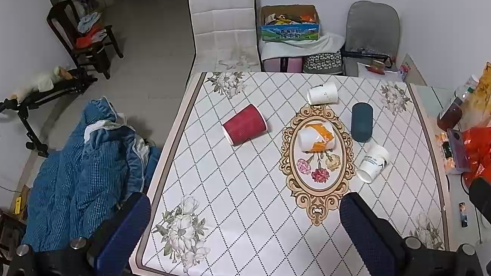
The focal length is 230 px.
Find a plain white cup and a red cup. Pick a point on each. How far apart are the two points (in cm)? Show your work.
Plain white cup: at (322, 94), depth ≈ 70.4 cm
Red cup: at (245, 124), depth ≈ 63.1 cm
Offset across the image ≈ 26.5 cm
Depth offset = 70.4 - 63.1 = 7.3 cm
Total distance = √(offset across the image² + depth offset²) = √(26.5² + 7.3²) = 27.5 cm
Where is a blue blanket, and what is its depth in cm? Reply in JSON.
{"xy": [80, 171], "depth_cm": 91.2}
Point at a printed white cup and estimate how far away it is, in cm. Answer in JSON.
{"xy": [373, 163], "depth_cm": 53.5}
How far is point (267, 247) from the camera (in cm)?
48.9
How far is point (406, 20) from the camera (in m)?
1.12
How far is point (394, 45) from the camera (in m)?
1.26
